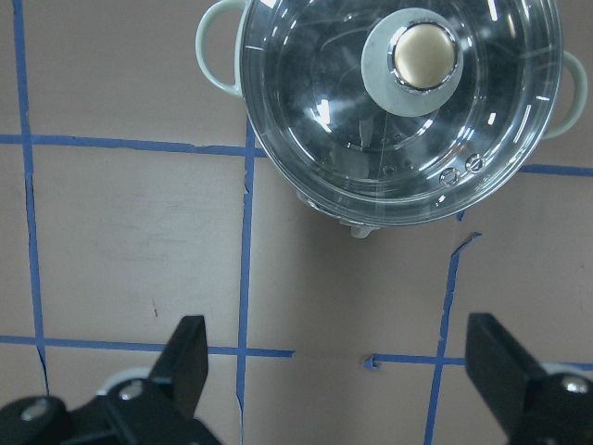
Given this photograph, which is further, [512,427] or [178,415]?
[512,427]

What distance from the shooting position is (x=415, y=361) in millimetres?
496

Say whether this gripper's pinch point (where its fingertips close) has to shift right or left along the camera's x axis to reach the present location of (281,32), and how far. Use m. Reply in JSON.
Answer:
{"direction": "left", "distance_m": 0.028}

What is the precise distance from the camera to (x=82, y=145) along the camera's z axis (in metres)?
0.443

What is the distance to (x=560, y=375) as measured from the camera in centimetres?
10.6

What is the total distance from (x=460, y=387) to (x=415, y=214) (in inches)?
10.72

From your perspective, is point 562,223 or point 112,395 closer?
point 112,395

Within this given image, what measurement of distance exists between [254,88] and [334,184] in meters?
0.094

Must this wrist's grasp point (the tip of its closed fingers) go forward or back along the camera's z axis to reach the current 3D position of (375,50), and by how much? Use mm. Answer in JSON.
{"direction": "forward", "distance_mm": 106}

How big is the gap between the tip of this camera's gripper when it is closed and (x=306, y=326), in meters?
0.337

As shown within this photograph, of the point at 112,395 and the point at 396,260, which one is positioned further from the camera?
the point at 396,260

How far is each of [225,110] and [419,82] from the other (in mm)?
240

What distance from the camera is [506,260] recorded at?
18.62 inches

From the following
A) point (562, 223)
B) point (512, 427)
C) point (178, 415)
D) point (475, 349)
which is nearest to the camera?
point (178, 415)

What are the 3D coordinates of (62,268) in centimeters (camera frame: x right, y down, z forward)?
(-26.1, 5.1, 46.7)

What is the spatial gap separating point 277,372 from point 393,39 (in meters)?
0.380

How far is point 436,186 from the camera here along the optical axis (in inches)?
13.57

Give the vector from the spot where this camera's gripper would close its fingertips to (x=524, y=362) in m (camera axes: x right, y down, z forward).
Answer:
(0.046, -0.002, -0.047)

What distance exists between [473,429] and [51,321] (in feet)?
1.645

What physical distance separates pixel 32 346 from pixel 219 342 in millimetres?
209

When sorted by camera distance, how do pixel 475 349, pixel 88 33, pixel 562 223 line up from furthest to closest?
pixel 562 223 → pixel 88 33 → pixel 475 349

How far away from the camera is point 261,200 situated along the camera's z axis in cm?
45.8

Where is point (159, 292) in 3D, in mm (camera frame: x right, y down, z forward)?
(-158, 78, 475)

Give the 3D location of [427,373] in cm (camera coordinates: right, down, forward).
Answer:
(14.2, 17.5, 49.9)

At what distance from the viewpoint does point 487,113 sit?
0.334 metres

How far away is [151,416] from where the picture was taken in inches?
3.53

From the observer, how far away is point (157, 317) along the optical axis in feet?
1.575
